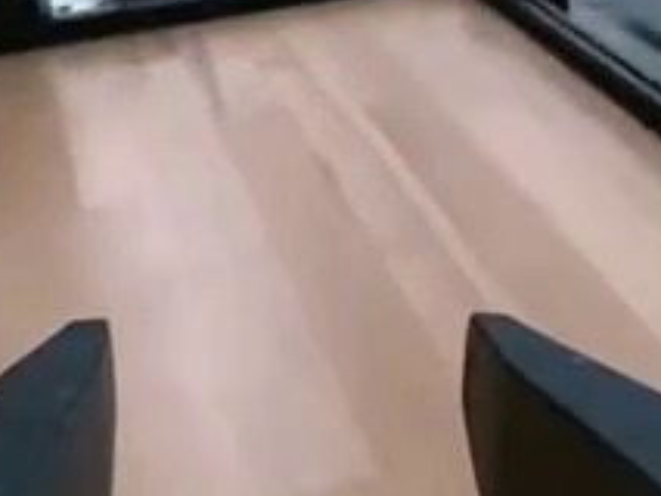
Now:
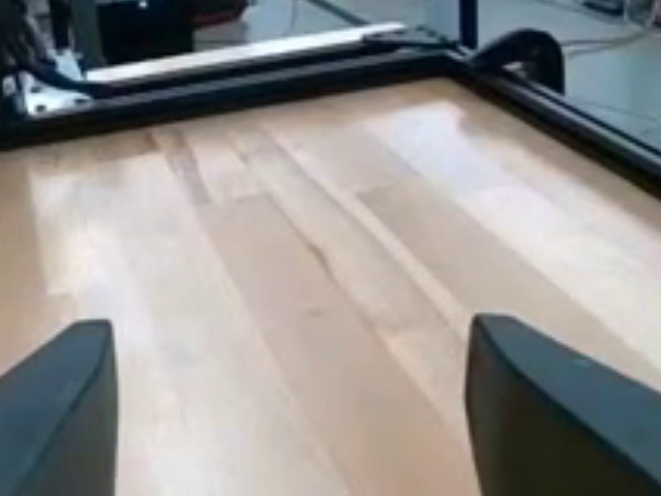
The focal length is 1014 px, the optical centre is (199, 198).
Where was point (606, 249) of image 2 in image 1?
[595, 179]
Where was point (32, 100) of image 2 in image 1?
[56, 1]
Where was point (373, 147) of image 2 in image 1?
[384, 59]
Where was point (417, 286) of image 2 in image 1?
[419, 210]
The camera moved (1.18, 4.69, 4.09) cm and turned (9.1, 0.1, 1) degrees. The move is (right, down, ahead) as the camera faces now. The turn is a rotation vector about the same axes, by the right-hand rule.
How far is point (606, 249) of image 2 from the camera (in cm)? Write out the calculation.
Match in image 1: (595, 179)
Lens distortion: small
Corrected for the turn = (595, 179) rotated by (-9.1, -0.1, -1) degrees = (598, 334)
Disparity in y = 334 - 249 = 85 px
Pixels from centre = 334 - 198 = 136 px
Depth = (focal length * move down - pixels from centre * move ahead) / disparity = (1014 * 4.69 - 136 * 4.09) / 85 = (4755.66 - 556.24) / 85 = 4199.42 / 85 = 49.4 cm
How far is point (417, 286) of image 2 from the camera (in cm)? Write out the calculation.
Match in image 1: (419, 210)
Lens distortion: small
Corrected for the turn = (419, 210) rotated by (-9.1, -0.1, -1) degrees = (422, 369)
Disparity in y = 369 - 286 = 83 px
Pixels from centre = 369 - 198 = 171 px
Depth = (focal length * move down - pixels from centre * move ahead) / disparity = (1014 * 4.69 - 171 * 4.09) / 83 = (4755.66 - 699.39) / 83 = 4056.27 / 83 = 48.9 cm
